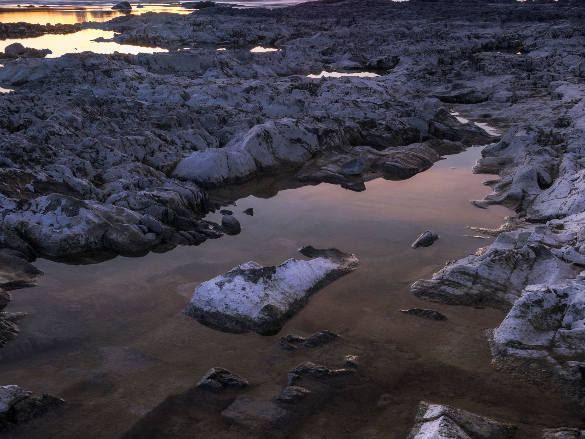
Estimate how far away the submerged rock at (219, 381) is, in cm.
347.1
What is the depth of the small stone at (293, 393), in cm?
335.4
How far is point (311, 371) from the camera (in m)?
3.570
